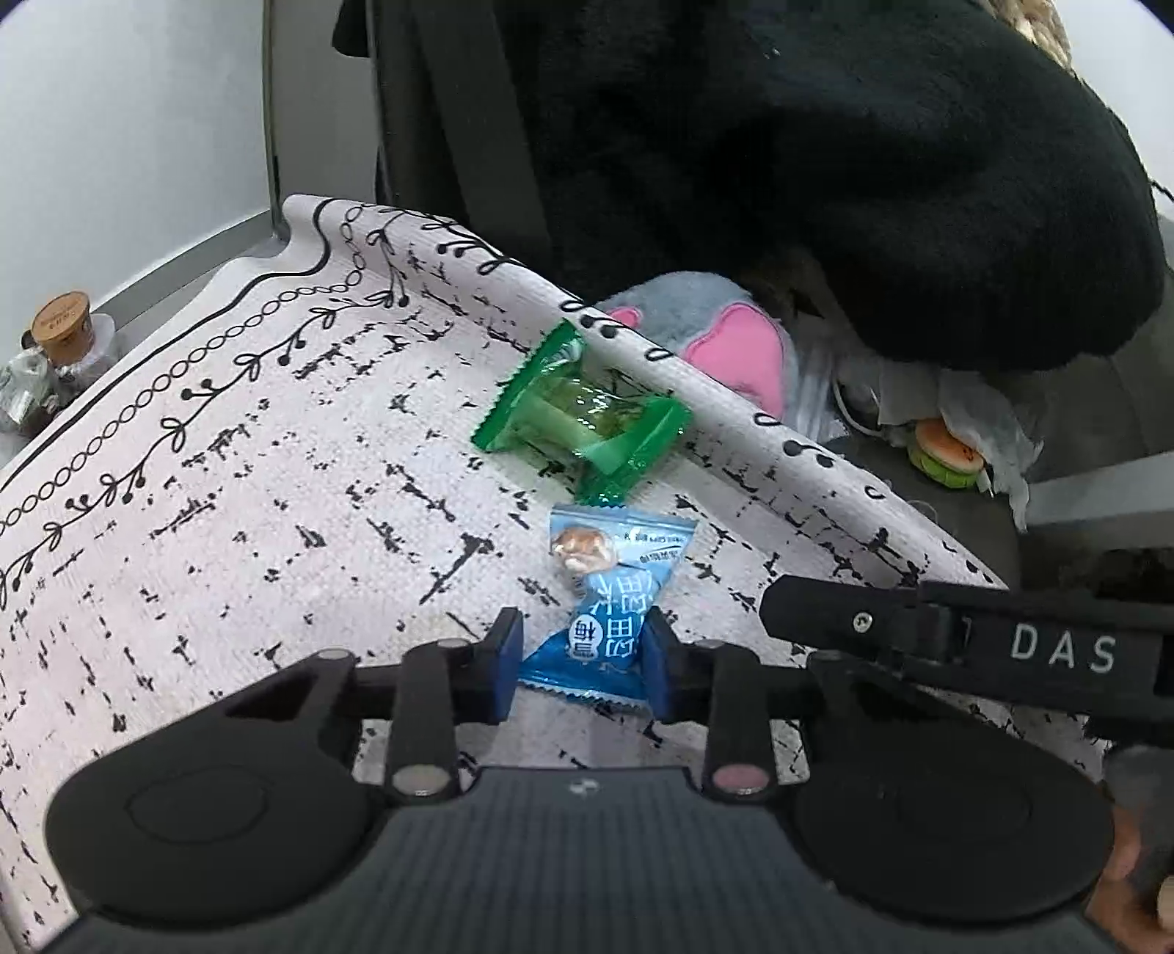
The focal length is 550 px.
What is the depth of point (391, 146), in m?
0.249
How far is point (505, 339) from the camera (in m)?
0.224
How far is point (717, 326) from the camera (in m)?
0.204
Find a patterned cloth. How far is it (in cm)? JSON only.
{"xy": [275, 485], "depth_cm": 17.7}
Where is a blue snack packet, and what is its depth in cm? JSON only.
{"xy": [621, 551], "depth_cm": 14.8}
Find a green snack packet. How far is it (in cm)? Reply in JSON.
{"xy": [548, 409], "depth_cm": 17.9}
